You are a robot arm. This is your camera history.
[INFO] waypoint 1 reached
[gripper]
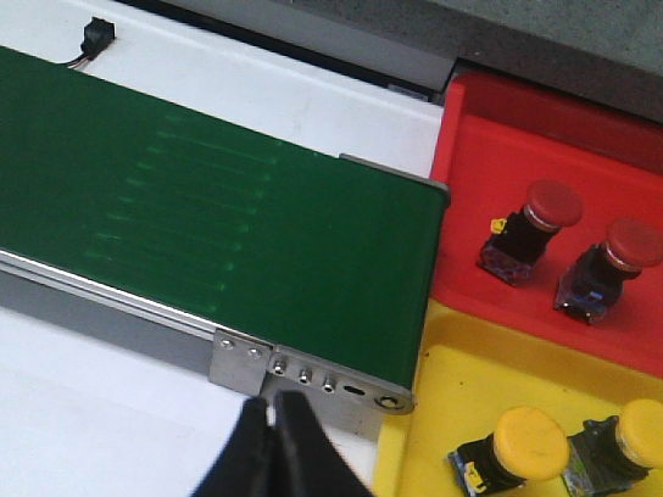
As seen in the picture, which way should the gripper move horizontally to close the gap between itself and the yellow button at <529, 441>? right
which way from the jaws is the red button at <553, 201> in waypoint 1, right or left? right
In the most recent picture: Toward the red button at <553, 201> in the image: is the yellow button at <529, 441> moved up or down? up
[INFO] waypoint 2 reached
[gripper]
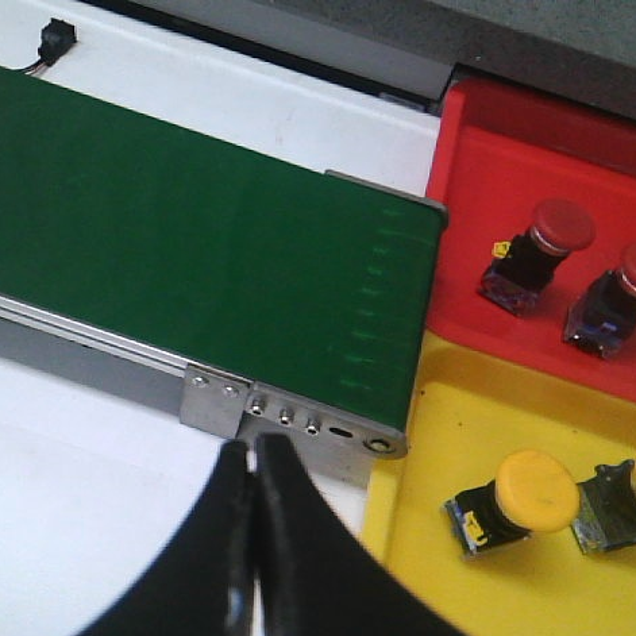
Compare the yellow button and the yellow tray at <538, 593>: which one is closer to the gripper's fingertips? yellow button
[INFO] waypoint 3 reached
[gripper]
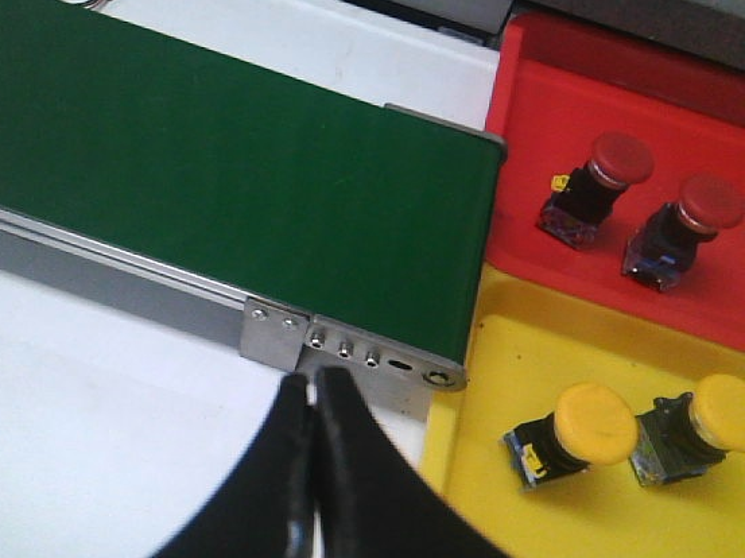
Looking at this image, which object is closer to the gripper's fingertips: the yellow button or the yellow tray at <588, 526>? yellow button
